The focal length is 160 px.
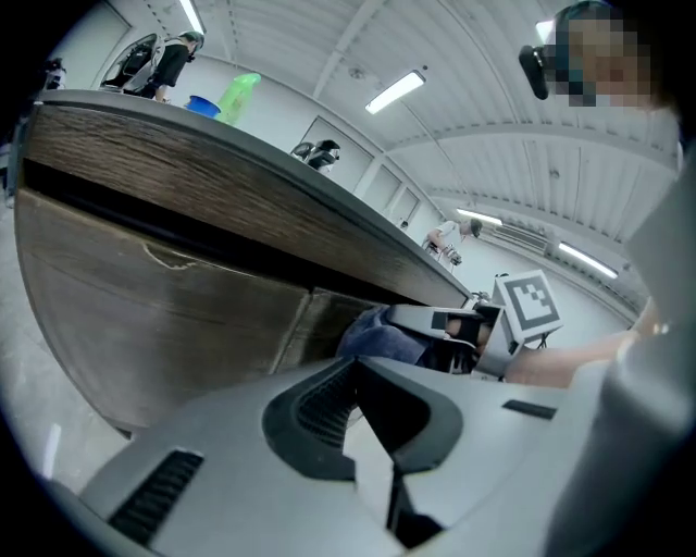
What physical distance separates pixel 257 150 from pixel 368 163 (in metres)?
4.314

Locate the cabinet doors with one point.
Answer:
[163,317]

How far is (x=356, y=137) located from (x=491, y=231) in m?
4.067

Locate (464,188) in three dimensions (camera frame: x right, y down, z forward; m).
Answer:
(2.409, -1.897, 2.810)

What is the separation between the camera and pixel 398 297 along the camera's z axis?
233 millimetres

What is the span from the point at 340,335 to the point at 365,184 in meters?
4.113

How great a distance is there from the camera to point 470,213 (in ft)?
10.767

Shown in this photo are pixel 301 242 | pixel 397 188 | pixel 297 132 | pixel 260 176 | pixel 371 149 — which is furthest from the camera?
pixel 397 188

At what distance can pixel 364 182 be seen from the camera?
3.562 m

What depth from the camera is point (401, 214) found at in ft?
14.264

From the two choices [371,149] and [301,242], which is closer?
[301,242]

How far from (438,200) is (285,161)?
5.196 metres

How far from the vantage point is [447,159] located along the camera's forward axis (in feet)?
7.349

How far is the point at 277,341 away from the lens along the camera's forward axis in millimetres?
171

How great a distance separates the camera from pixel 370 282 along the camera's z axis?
182 mm

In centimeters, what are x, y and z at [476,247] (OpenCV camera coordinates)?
(355.1, -87.6, 393.4)

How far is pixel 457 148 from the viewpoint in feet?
6.776

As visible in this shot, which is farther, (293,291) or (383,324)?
(383,324)
